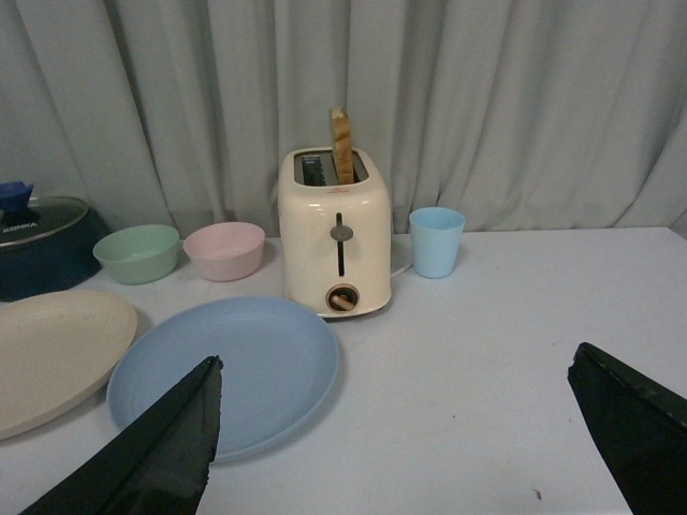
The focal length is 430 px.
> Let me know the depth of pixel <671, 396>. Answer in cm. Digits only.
7.7
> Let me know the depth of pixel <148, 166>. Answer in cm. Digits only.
64.0
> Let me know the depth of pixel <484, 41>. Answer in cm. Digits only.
55.4
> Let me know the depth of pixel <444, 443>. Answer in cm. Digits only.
38.2
